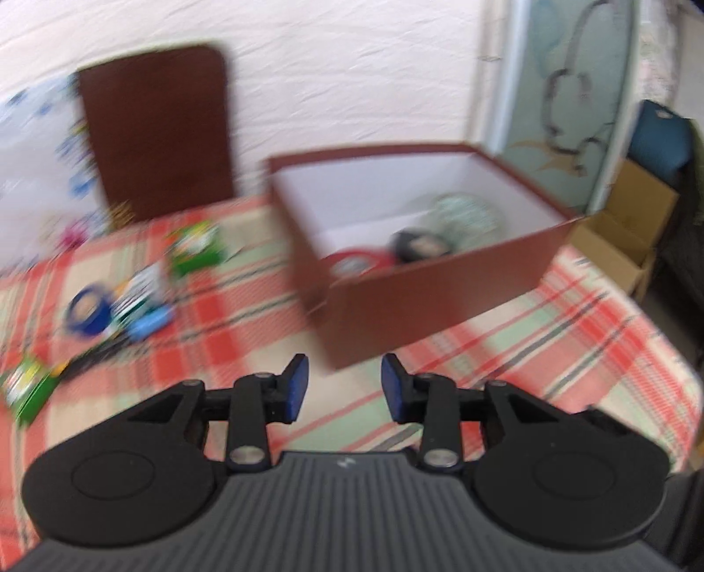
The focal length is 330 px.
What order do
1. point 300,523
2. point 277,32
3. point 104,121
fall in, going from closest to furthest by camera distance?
point 300,523
point 104,121
point 277,32

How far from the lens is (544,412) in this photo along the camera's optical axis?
0.234 ft

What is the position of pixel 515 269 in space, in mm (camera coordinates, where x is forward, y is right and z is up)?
(272, 159, 13)

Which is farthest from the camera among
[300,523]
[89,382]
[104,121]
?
[104,121]

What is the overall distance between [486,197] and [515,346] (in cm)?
20.5

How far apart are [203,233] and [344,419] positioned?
0.246 m

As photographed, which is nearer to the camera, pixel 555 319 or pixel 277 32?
pixel 555 319

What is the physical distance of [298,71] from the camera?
0.402 m

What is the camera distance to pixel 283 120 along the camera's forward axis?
44.4cm

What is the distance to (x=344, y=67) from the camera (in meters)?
0.426

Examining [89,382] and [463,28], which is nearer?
[89,382]

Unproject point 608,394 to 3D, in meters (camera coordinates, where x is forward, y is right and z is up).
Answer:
(0.225, 0.257, -0.107)

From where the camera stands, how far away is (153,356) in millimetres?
247

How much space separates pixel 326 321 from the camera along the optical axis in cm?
22.1

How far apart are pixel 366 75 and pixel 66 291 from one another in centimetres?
52.6

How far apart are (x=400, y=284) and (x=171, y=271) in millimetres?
254

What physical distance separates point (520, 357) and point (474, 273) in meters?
0.108

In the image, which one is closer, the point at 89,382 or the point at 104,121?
the point at 89,382

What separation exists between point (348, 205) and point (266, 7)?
30.8cm

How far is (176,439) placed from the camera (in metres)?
0.060

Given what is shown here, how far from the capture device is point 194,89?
0.335 m

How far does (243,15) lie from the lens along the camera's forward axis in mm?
312

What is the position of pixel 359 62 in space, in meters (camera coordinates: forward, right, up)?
(0.430, 0.027, 0.346)
